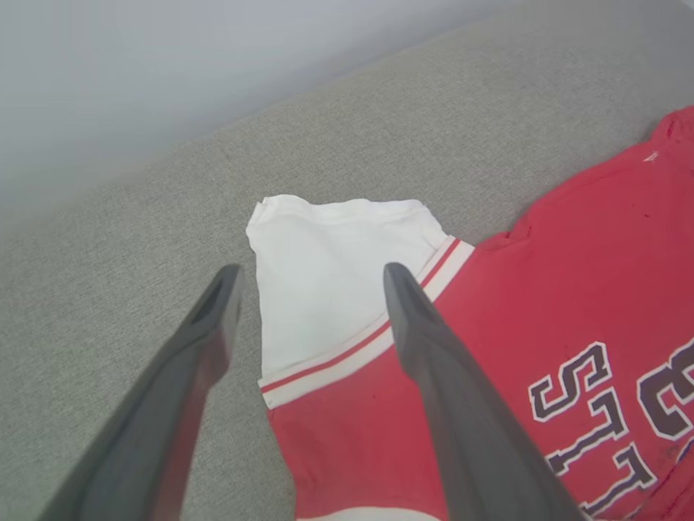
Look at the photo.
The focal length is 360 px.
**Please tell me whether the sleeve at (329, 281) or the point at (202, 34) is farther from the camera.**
point at (202, 34)

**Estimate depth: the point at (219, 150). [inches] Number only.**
12.2

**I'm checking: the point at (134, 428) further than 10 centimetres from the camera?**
No

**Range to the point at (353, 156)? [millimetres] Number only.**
306

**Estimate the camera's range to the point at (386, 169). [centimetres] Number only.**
30.1

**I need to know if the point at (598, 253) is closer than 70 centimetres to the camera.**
Yes

